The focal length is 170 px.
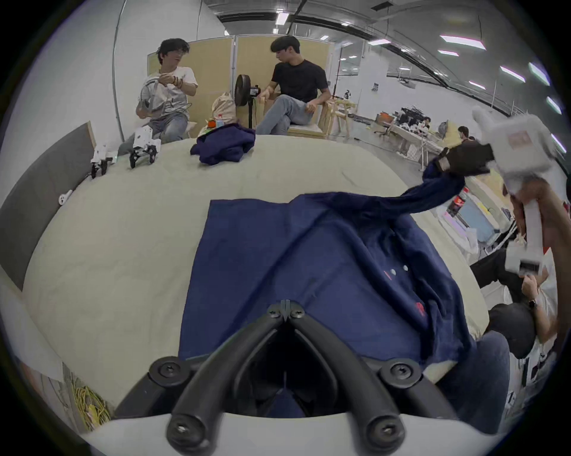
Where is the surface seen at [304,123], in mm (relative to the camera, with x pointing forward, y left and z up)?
(1245, -157, 890)

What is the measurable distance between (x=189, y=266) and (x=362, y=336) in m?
0.331

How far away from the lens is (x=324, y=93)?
1126 millimetres

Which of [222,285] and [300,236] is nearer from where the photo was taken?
[222,285]

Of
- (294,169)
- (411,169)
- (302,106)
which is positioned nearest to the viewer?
(294,169)

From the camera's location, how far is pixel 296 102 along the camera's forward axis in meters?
1.056

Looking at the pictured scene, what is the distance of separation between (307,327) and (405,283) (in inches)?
12.47

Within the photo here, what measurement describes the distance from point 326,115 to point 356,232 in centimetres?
126.8

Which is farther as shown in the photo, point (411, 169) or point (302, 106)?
point (411, 169)

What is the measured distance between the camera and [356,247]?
32.6cm

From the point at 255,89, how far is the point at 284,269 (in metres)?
1.769

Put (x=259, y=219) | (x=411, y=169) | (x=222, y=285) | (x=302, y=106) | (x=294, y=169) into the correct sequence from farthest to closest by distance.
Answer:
(x=411, y=169), (x=302, y=106), (x=294, y=169), (x=259, y=219), (x=222, y=285)

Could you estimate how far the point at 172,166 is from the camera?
1.876ft

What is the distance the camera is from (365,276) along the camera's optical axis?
294mm

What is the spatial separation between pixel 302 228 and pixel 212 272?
0.199 meters

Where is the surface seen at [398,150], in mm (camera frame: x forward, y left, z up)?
(3015, -2583, 1798)

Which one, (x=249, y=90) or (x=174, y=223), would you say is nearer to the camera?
(x=174, y=223)

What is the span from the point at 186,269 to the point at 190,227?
11.4 cm

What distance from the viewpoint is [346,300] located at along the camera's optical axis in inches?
10.24

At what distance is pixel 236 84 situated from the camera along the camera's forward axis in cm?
124.8

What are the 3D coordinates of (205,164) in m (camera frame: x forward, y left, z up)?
(0.578, 0.308, 0.250)

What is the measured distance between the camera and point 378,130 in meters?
3.919

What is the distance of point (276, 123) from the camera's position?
3.463ft
